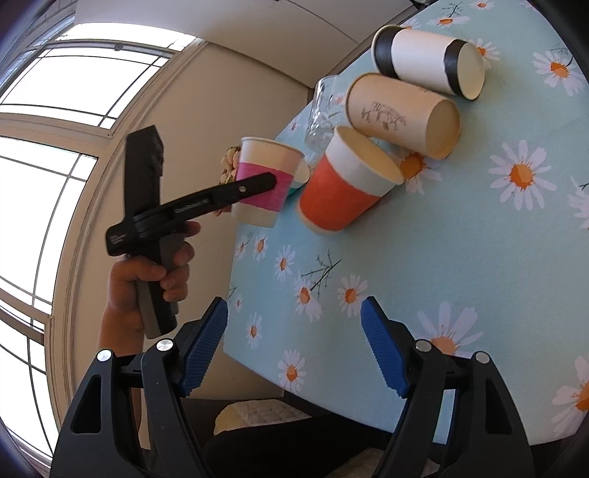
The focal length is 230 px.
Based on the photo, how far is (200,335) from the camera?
0.082 metres

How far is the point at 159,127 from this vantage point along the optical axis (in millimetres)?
752

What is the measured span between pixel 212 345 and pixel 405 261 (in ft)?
0.488

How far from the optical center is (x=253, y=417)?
0.478m

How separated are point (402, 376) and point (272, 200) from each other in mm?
201

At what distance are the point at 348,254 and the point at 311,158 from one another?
0.187 m

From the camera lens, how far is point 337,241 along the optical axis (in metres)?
0.241

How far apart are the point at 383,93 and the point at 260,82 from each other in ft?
4.498

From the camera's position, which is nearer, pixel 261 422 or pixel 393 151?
pixel 393 151

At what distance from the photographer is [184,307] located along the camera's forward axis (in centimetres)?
68.5

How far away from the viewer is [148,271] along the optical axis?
0.182 meters

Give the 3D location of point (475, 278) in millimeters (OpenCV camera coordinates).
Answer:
(119, 22, 109)

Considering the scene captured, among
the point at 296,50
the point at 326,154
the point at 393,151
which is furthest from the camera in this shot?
the point at 296,50

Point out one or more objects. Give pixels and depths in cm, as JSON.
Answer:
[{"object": "orange cup", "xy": [346, 184], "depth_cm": 16.5}]

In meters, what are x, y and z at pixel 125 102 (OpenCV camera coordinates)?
(-0.806, -0.686, 0.703)

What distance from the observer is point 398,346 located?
0.074 m

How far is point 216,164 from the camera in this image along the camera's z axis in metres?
0.882

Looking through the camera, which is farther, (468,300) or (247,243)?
(247,243)
